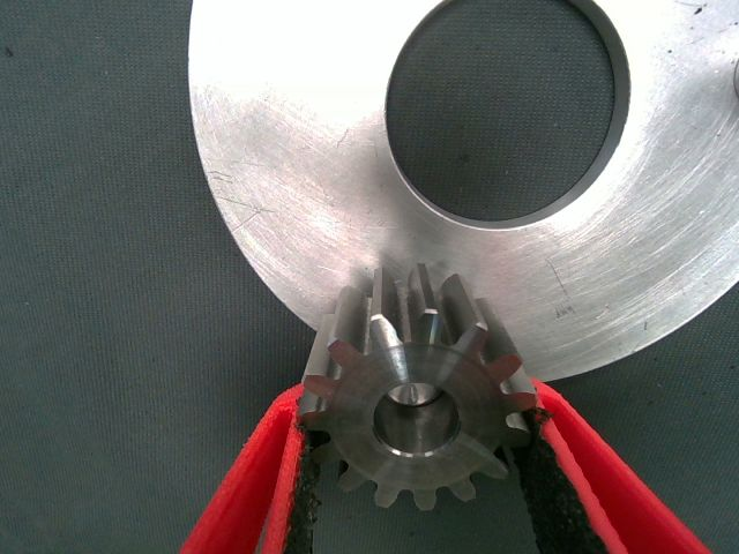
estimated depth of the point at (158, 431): 5.4 inches.
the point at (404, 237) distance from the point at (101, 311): 3.5 inches.
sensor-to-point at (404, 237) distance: 4.2 inches.
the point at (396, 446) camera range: 3.1 inches.
